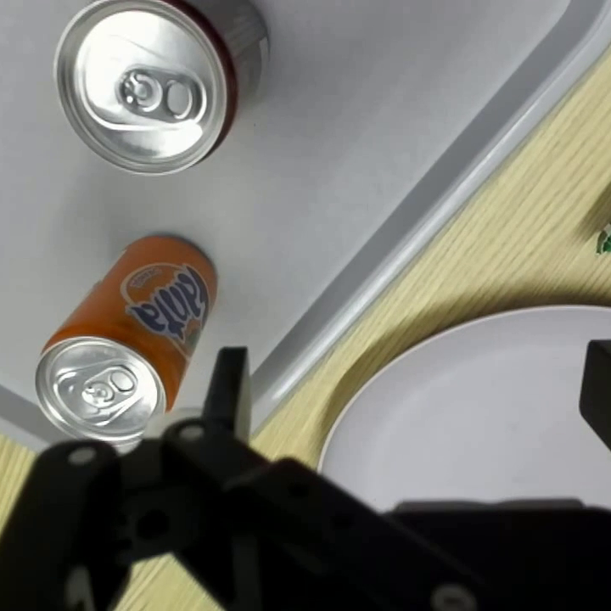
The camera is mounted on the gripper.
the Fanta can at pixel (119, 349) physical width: 0.054 m.
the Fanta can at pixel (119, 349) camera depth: 0.239 m.
